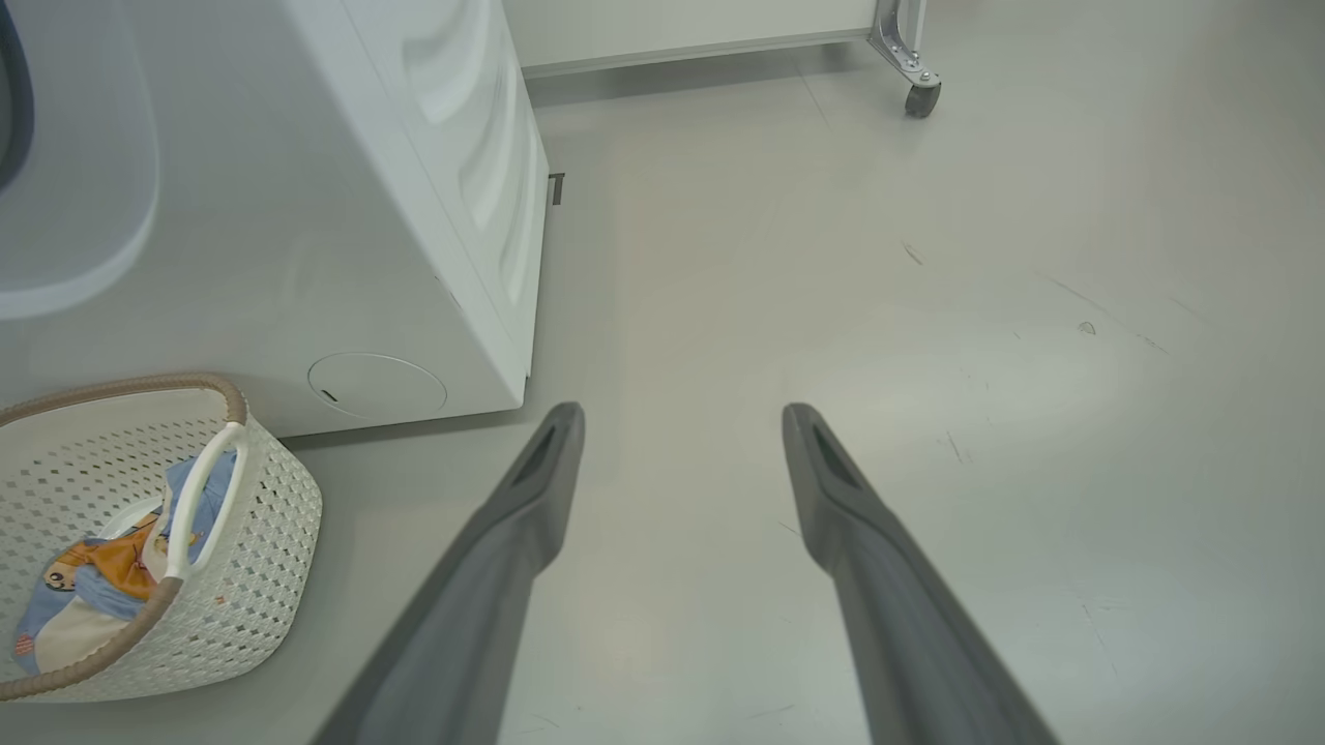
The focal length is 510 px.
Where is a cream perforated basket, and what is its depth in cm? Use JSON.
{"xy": [94, 441], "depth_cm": 42.2}
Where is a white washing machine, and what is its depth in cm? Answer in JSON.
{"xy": [273, 161], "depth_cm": 27.2}
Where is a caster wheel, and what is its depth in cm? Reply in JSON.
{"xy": [922, 96], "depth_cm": 75.1}
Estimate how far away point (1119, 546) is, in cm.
38.3
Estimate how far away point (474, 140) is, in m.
0.440
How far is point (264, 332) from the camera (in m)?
0.368
